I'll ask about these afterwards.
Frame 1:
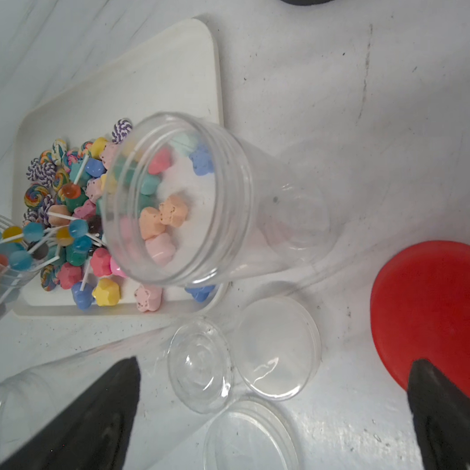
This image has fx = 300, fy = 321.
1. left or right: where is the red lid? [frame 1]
Right
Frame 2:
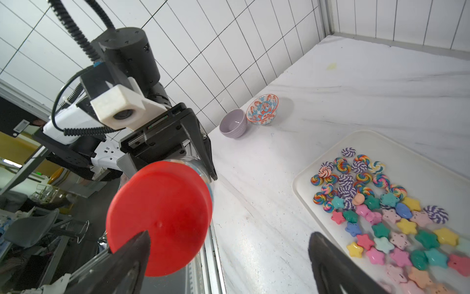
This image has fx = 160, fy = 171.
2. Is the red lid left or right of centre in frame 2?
Left
